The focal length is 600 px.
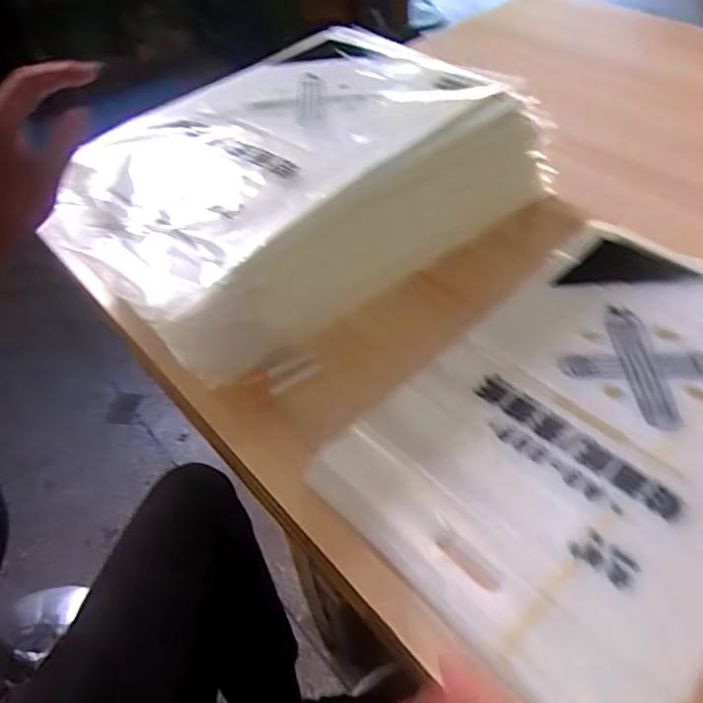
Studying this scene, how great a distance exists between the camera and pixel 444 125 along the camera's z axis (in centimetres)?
64.8

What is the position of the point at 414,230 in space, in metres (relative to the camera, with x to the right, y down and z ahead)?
(0.067, -0.129, 0.642)

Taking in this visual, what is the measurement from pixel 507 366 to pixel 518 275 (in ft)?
0.427

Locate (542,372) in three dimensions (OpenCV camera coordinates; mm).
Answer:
(188, 21, 594)

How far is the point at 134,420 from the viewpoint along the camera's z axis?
155.9 cm

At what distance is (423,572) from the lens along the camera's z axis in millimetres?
469

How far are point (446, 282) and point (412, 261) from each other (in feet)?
0.153

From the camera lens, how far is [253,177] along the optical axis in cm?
58.9

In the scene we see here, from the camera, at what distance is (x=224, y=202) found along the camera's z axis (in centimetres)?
57.2

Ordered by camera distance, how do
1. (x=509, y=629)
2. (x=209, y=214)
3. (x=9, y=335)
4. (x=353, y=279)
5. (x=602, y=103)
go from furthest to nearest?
(x=9, y=335)
(x=602, y=103)
(x=353, y=279)
(x=209, y=214)
(x=509, y=629)

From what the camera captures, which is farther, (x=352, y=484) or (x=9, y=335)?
(x=9, y=335)

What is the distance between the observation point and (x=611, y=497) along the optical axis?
0.505 m

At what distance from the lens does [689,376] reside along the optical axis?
1.930ft

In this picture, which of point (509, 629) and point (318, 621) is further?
point (318, 621)

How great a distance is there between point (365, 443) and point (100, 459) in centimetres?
117.2

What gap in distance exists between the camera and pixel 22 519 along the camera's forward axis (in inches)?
54.70

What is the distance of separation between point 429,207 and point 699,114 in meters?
0.617

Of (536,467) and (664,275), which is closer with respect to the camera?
(536,467)

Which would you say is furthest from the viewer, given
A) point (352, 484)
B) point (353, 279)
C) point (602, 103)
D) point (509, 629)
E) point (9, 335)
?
point (9, 335)

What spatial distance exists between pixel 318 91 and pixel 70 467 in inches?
46.44

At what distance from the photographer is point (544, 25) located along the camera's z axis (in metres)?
1.092

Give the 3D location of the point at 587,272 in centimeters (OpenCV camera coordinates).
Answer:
(27.1, -9.1, 69.1)

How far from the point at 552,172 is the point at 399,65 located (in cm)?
23.3
